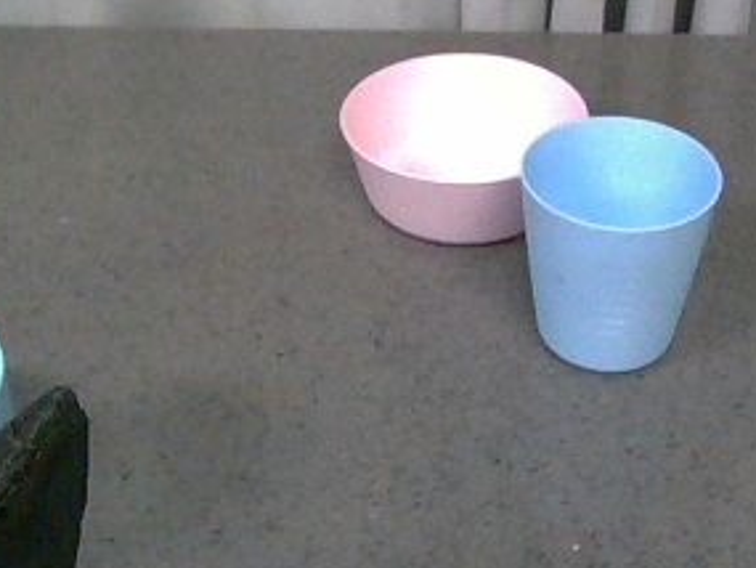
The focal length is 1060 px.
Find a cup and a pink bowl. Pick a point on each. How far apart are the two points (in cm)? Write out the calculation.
Cup: at (619, 189), depth ≈ 44.2 cm
Pink bowl: at (441, 128), depth ≈ 56.1 cm
Difference across the image ≈ 7.9 cm
Depth difference = 56.1 − 44.2 = 11.9 cm
Distance = √(difference across the image² + depth difference²) = √(7.9² + 11.9²) = 14.3 cm
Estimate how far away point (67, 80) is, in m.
0.631
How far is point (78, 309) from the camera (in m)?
0.461
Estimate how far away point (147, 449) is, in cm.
39.4
